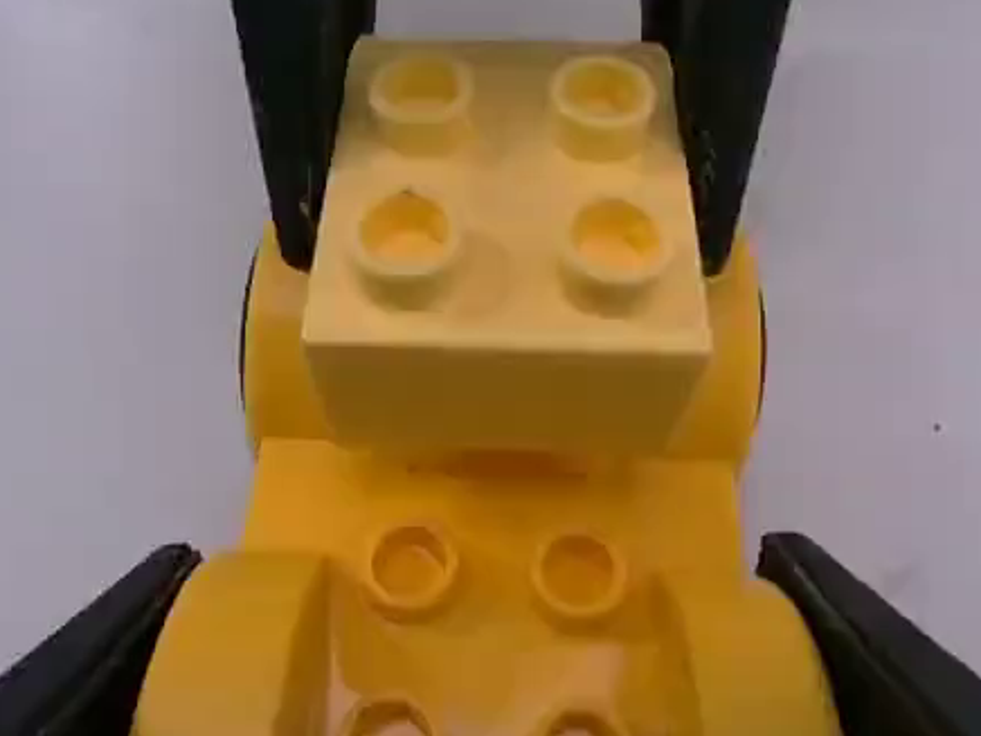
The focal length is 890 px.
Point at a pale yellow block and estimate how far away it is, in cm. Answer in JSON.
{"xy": [509, 237], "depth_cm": 7.4}
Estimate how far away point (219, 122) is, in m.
0.157
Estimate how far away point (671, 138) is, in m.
0.080
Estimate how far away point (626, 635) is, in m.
0.081
